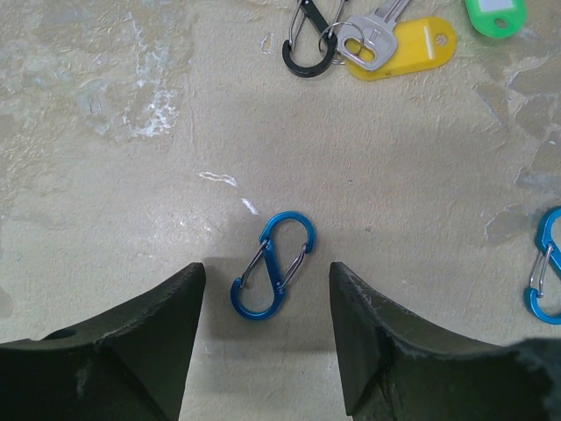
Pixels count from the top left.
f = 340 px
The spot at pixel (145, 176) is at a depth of 15.5 centimeters.
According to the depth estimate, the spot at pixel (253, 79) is 15.2 centimeters from the camera.
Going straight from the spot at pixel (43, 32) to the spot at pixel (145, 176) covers 8.2 centimeters.
